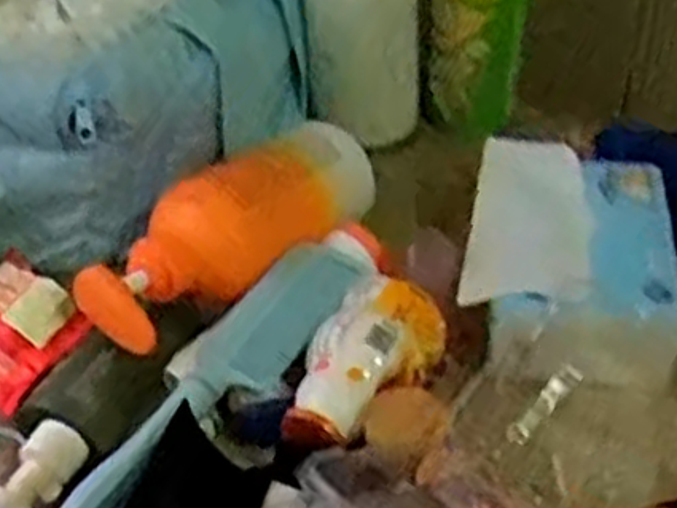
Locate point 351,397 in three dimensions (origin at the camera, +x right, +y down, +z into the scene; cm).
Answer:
(0.6, 7.0, 55.0)

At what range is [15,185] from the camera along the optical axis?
663 mm

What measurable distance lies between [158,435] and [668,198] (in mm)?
336

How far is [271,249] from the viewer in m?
0.635

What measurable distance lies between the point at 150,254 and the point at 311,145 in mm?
126

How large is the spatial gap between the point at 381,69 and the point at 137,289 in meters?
0.262

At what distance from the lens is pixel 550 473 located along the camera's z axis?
0.562 metres

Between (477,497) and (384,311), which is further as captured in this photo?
(384,311)

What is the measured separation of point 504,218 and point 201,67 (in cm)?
18.8

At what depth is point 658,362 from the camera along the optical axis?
1.876 ft

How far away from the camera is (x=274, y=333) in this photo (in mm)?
595

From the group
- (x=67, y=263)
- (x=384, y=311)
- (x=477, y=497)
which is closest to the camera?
(x=477, y=497)

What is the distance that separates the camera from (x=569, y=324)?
23.01 inches

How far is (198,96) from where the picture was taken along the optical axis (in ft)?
2.125

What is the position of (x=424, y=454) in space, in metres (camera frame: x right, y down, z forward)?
(0.039, 0.090, 0.504)

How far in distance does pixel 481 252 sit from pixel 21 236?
0.280 meters

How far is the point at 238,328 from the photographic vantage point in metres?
0.595

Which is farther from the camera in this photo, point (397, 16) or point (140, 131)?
point (397, 16)

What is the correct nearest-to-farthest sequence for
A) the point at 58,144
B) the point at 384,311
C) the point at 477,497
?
the point at 477,497
the point at 384,311
the point at 58,144

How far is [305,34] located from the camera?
2.479ft

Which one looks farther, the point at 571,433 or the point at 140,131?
the point at 140,131

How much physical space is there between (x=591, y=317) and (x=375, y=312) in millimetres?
112

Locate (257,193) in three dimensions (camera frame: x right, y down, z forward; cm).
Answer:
(-4.5, -3.4, 63.8)
